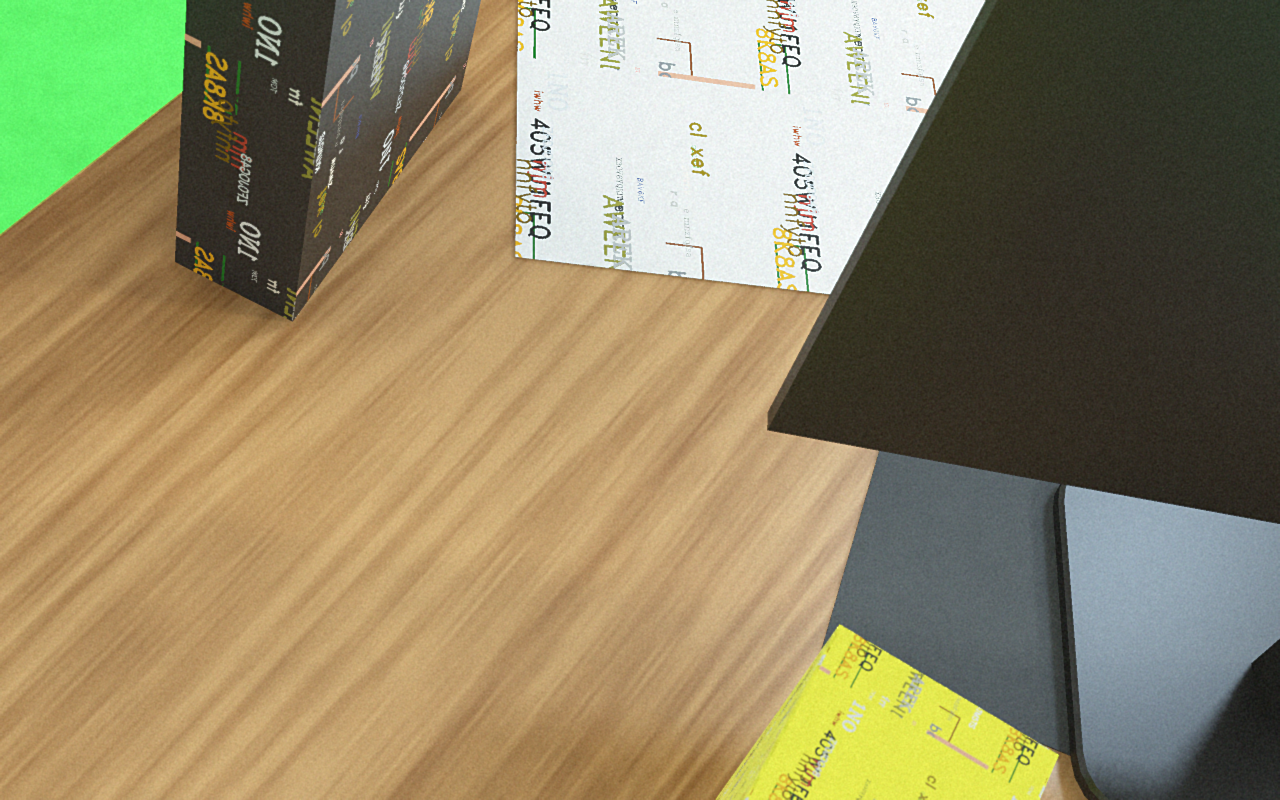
The picture puts pixel [282, 574] at a depth of 73.5 centimeters.
The camera's distance to pixel [205, 57] comes out to 69.4 centimeters.
The depth of pixel [159, 297] is 79.2 centimeters.
